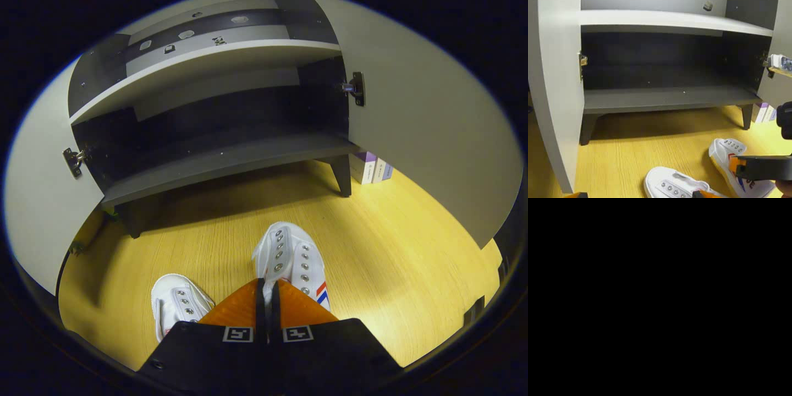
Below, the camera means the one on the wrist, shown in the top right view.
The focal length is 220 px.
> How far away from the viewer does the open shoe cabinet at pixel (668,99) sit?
50.2 cm.
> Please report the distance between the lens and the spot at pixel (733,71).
67.8 cm.
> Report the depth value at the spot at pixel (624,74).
61.6 cm.
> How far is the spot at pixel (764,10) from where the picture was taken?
50.0 cm.
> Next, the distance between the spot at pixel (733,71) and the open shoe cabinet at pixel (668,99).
30.4 cm.
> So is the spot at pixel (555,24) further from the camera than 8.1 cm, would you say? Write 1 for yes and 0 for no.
1
